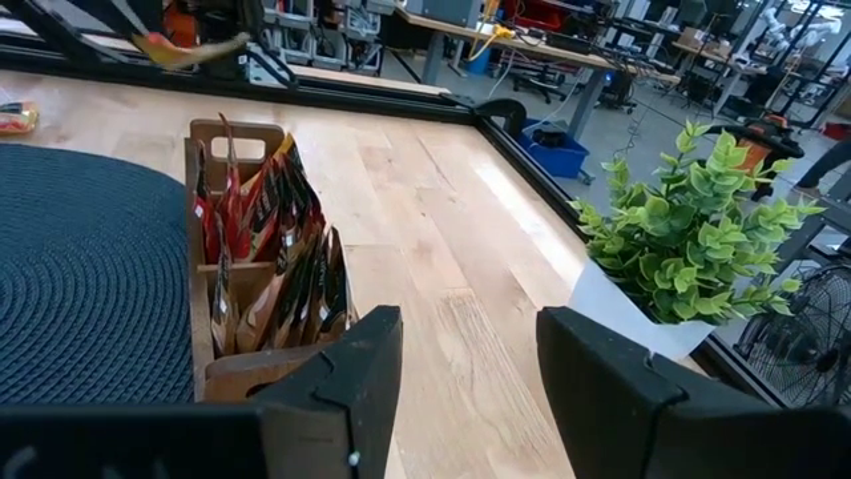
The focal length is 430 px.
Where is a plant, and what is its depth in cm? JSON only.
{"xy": [678, 241], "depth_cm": 23.2}
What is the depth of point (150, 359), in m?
0.227
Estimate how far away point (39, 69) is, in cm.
46.2
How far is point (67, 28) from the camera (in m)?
0.455
